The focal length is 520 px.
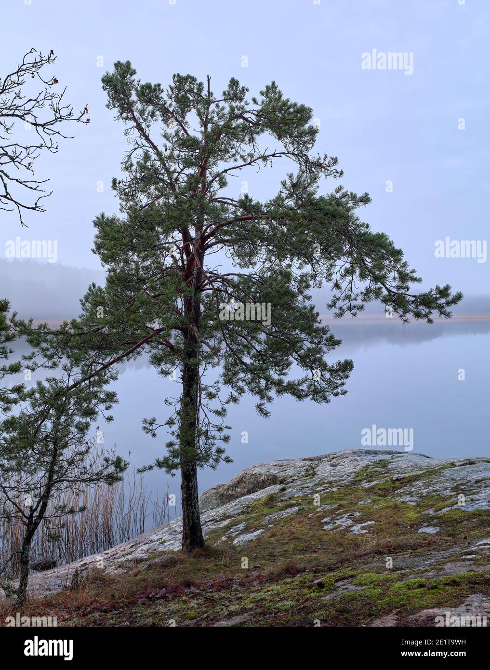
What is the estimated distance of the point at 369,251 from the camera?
988cm

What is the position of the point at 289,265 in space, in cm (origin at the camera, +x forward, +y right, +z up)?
(1052, 91, 141)

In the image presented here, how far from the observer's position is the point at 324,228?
9.27 metres

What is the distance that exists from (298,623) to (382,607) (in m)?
0.90

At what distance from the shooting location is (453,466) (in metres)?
12.2

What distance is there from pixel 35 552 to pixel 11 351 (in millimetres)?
10342

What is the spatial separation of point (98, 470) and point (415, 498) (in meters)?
6.63

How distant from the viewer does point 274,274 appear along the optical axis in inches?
393

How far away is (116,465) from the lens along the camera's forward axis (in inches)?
360

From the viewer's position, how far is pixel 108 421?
10023mm

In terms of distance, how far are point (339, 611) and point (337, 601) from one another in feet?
0.91

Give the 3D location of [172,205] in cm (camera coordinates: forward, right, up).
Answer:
(914, -127, 229)

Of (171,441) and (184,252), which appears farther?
(184,252)

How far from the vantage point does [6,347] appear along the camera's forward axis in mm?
7969

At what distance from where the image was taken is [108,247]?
9.66m

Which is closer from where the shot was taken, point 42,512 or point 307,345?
point 42,512

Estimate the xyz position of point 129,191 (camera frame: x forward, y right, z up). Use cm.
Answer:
(1148, -256, 319)

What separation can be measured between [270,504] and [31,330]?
25.1 ft

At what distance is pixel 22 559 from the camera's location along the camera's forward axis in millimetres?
8734

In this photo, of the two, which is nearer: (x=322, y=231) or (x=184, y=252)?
(x=322, y=231)

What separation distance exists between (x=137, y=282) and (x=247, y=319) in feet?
8.16
